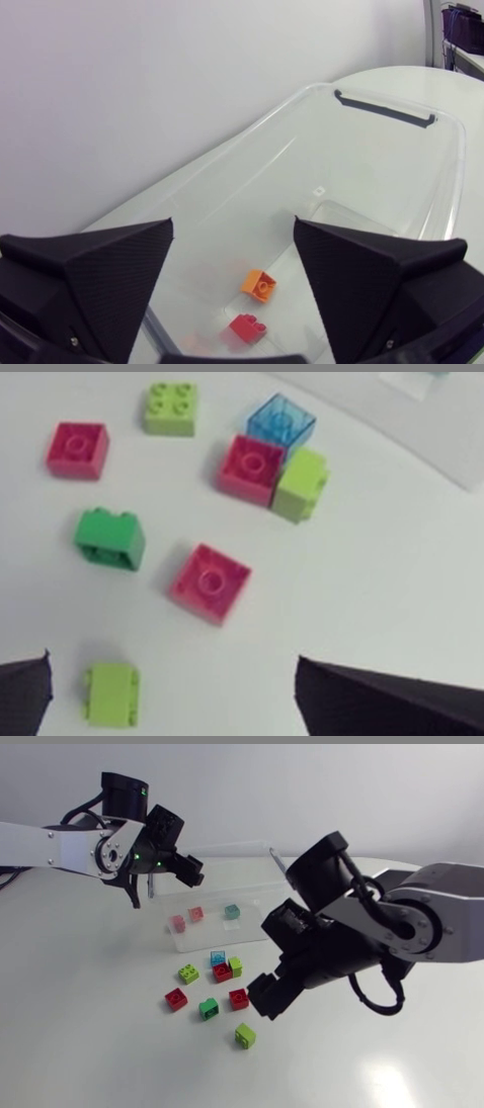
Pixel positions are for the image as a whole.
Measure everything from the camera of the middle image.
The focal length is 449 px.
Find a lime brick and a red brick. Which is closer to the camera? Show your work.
Lime brick: at (114, 695), depth ≈ 20.3 cm
Red brick: at (213, 581), depth ≈ 23.7 cm
Comparison: 20.3 < 23.7
Closer: lime brick
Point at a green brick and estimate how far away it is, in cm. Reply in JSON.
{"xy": [108, 533], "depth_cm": 23.4}
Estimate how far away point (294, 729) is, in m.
0.220
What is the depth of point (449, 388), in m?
0.207
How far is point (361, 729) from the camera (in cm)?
7.6
